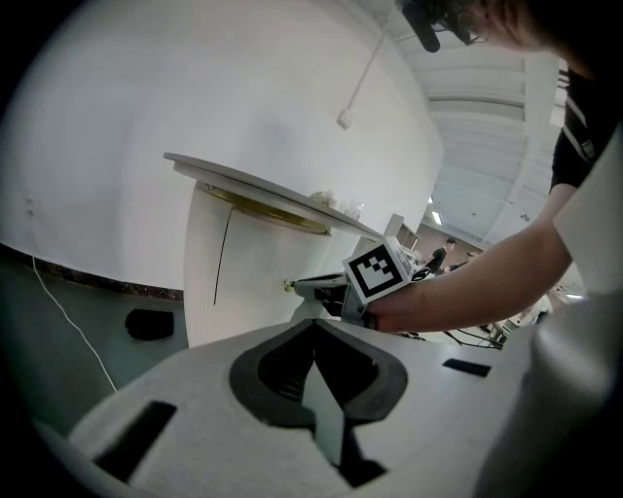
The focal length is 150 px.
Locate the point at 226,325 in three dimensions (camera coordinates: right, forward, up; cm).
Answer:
(-21.4, 31.3, -19.7)

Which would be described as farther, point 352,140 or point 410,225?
point 410,225

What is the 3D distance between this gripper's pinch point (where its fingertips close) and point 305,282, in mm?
148

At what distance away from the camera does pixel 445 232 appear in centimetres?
469.2

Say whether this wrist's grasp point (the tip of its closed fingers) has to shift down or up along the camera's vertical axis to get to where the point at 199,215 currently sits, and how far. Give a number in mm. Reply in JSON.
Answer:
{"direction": "up", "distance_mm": 118}

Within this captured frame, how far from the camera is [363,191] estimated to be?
1.073 meters

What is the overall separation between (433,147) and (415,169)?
75.1 cm

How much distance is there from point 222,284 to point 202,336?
0.233 meters

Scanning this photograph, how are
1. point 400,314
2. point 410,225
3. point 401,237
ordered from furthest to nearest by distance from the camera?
point 410,225 → point 401,237 → point 400,314

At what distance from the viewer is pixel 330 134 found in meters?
0.743

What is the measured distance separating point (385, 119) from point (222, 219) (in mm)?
1417

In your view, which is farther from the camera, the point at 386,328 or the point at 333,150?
the point at 333,150

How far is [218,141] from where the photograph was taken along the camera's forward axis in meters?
0.496

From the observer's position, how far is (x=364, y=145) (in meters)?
0.898

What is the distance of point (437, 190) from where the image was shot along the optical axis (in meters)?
3.035

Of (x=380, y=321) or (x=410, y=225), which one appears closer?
(x=380, y=321)

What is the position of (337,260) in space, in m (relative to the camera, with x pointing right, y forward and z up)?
(0.226, 1.259, -0.111)

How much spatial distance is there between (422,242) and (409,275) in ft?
22.016

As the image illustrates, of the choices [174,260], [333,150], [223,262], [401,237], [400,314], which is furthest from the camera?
[401,237]

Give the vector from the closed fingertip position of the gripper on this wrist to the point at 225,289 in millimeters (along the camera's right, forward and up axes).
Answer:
(-193, 173, -37)

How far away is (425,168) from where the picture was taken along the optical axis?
1.530 metres

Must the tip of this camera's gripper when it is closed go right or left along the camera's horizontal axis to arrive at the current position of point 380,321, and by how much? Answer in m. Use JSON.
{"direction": "right", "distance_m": 0.094}

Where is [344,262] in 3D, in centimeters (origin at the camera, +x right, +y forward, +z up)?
(4.5, 19.7, -2.0)

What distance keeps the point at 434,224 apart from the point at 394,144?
5.789 metres

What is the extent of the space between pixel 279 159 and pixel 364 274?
728 mm

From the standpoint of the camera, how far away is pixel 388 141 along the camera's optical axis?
1.000m

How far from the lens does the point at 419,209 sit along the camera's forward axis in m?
1.827
